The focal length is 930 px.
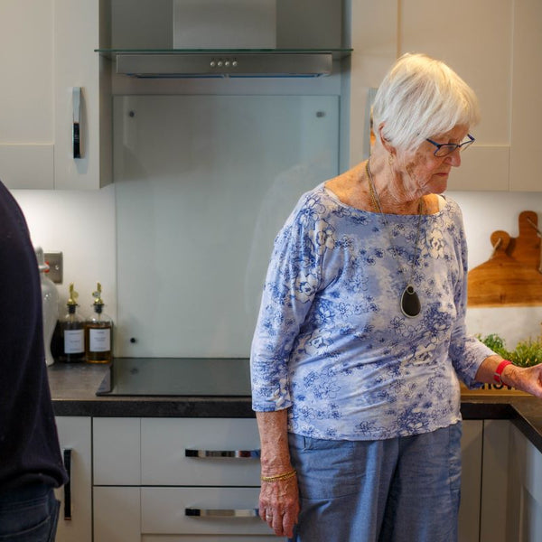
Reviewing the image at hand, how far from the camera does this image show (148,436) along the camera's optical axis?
234 cm

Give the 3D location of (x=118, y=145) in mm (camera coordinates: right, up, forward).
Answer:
(-459, 377, 2807)

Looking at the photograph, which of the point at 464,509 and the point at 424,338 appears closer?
the point at 424,338

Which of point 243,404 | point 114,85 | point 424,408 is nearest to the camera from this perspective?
point 424,408

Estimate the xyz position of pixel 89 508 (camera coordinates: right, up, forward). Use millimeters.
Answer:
(-457, -599, 2352)

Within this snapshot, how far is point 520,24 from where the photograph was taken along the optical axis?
2471 mm

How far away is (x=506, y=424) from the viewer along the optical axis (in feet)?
7.66

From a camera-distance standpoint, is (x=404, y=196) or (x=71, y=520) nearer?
(x=404, y=196)

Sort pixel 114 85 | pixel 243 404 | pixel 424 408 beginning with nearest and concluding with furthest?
pixel 424 408, pixel 243 404, pixel 114 85

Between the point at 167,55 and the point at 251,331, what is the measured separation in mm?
901

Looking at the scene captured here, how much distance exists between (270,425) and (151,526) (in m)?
0.73

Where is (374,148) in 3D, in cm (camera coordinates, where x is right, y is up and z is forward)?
(21, 25, 188)

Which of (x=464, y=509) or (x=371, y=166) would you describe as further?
(x=464, y=509)

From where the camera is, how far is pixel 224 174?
111 inches

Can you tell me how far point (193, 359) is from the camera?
2867mm

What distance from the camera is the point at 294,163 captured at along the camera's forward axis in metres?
2.82

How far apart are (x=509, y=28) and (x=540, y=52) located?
0.10 meters

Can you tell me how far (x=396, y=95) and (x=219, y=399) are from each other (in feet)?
3.05

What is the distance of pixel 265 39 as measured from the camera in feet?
7.96

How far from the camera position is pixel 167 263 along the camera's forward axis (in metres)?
2.85

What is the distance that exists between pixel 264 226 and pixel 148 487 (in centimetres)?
89

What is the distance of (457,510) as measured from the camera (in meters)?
1.91

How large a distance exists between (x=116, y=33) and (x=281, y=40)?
48 cm
